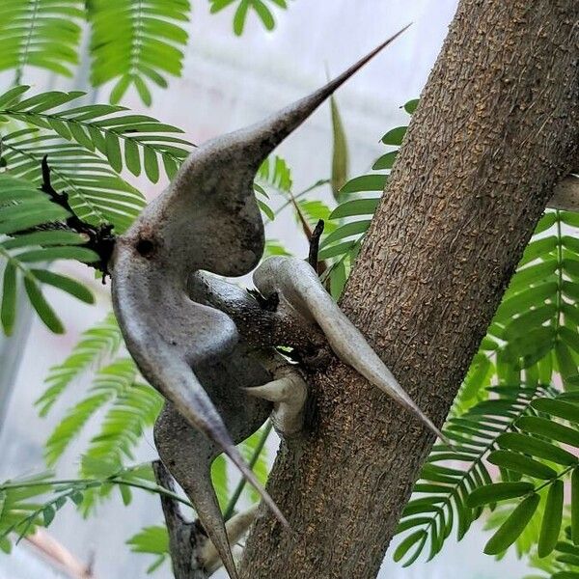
How far off is the curved thorn located at <333, 325> from whoever took this picture? A rough figure will do. Tell me briefly.
Approximately 7 inches.
The grey thorn located at <198, 244> — depth? A rough figure will do. Tell me briefly.
Maybe 7 inches.
Distance of the small twig located at <80, 226> from the lens? A rough figure will do. Answer in a sentence.
That's 7 inches.
please estimate depth for the spot at pixel <162, 223>
A rough figure will do. Answer in a sentence.
I'd say 7 inches.
distance camera the spot at pixel <406, 421>
A rough figure will do. Tell me briefly.
Depth: 7 inches.
